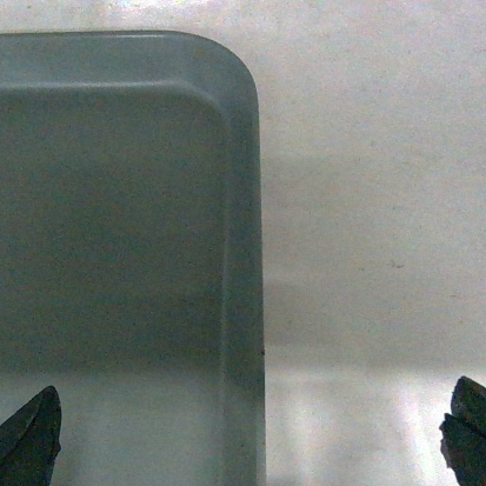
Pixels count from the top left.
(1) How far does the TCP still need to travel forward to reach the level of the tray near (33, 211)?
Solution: 7 cm.
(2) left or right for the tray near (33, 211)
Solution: Left.
